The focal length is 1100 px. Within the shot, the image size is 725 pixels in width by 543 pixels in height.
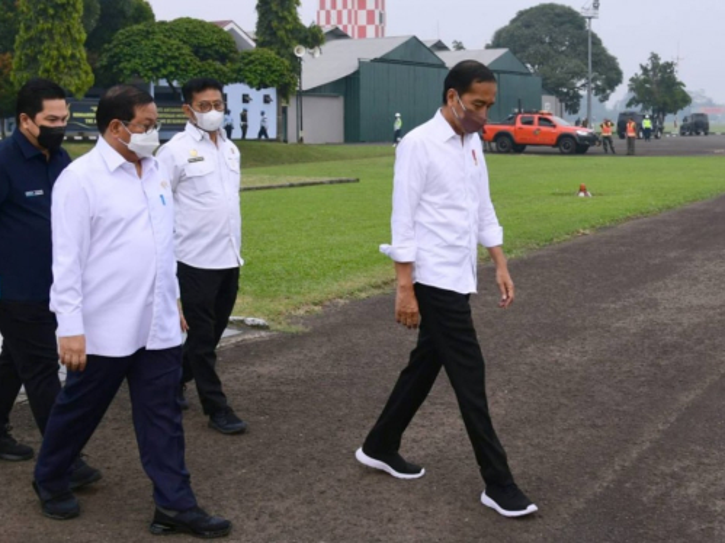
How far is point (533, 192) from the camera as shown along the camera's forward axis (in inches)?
915

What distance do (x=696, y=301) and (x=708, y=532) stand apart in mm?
5882

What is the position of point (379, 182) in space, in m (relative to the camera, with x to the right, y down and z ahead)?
(0.43, -2.22, 27.33)

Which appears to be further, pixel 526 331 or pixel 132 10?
pixel 132 10

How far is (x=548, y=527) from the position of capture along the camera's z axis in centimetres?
448

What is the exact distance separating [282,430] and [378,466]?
2.97ft

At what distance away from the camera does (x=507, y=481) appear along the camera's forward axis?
4642 millimetres

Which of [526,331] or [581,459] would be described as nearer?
[581,459]

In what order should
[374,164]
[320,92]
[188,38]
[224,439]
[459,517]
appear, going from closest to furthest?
1. [459,517]
2. [224,439]
3. [374,164]
4. [188,38]
5. [320,92]

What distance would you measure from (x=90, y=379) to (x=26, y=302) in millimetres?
681

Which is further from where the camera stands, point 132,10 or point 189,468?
point 132,10

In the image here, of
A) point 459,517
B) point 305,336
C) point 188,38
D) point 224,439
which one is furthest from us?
point 188,38

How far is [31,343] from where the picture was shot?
16.1 ft

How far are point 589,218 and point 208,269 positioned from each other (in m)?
12.1

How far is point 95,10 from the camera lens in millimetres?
49219

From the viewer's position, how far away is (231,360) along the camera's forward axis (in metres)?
7.59

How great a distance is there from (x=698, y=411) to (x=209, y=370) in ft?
9.07

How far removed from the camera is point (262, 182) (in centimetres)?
2715

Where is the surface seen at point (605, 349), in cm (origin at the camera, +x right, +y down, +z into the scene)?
(177, 57, 801)

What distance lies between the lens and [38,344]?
4.92 metres

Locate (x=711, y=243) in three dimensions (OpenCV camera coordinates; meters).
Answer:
(4.60, -0.37, 14.51)

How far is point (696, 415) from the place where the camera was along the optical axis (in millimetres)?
6164

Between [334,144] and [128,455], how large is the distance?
52109 millimetres
